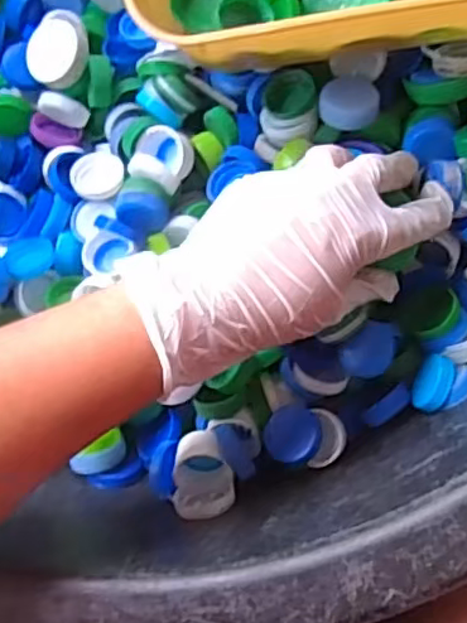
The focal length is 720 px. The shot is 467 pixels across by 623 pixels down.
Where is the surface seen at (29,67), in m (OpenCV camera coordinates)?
(-0.128, -0.154, 0.452)

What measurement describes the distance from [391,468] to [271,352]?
92 millimetres

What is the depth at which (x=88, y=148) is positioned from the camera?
0.471m

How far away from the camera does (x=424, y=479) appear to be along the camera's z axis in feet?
1.051

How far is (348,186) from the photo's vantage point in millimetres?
332

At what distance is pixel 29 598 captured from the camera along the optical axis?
31.1 centimetres

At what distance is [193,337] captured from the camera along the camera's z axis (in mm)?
305

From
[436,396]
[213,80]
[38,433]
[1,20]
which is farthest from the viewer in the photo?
[1,20]

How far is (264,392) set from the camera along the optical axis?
1.325 feet

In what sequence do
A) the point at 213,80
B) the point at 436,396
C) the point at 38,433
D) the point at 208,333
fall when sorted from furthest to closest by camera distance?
the point at 213,80 → the point at 436,396 → the point at 208,333 → the point at 38,433

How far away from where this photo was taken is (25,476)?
0.284 metres

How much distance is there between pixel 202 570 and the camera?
0.308 meters

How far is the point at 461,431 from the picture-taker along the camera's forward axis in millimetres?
345

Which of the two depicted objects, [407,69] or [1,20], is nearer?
[407,69]

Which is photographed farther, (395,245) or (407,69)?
(407,69)

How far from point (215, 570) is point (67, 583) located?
6.3cm

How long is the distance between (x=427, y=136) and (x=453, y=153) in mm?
17

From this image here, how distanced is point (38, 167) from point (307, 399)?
0.223 m

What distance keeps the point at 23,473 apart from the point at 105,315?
0.069 metres

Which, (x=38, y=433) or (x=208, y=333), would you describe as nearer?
(x=38, y=433)

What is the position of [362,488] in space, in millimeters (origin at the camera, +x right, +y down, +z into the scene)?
(61, 84, 343)

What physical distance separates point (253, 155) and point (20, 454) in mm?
220

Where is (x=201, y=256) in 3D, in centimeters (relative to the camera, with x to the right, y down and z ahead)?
(-1.4, -2.5, 32.3)
